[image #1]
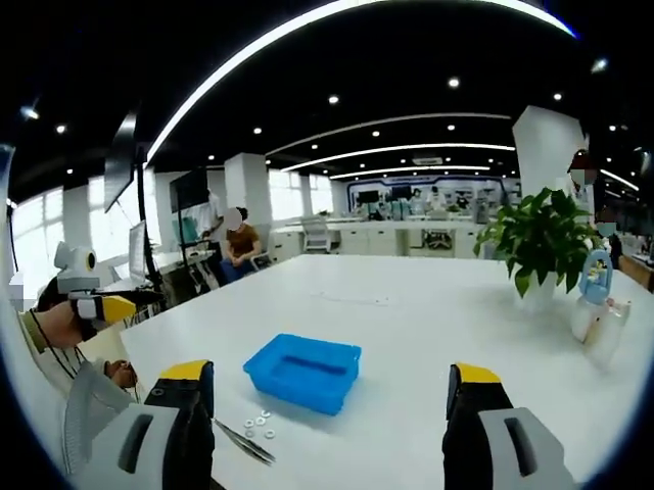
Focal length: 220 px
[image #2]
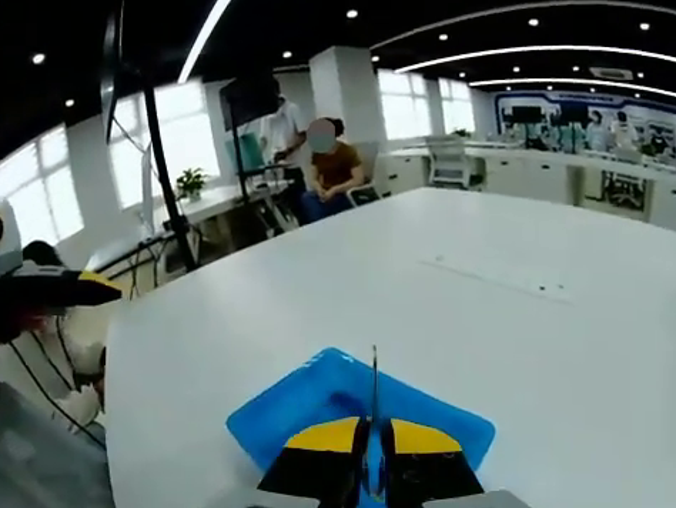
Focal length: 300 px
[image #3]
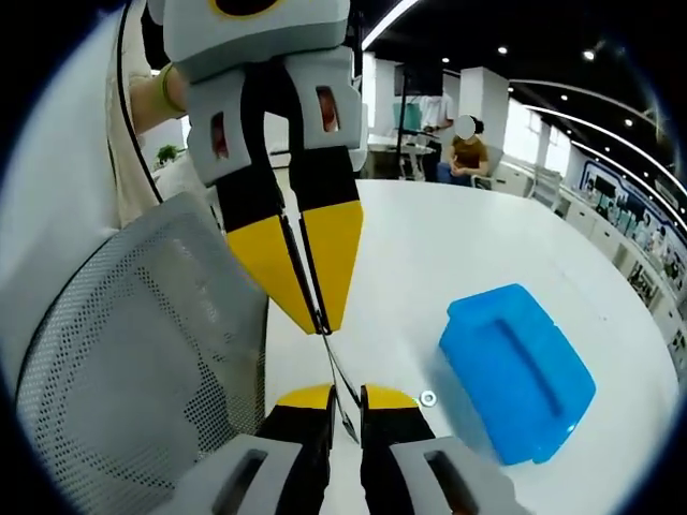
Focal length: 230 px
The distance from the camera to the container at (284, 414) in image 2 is 0.23 metres.
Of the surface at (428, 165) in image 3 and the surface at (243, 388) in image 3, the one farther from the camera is the surface at (428, 165) in image 3.
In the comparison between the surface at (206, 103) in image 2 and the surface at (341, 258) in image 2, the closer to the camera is the surface at (341, 258) in image 2.
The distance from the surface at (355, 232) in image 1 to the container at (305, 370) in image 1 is 2.56 metres.
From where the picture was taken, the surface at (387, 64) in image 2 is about 4.51 metres away.
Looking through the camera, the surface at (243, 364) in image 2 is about 0.34 metres away.
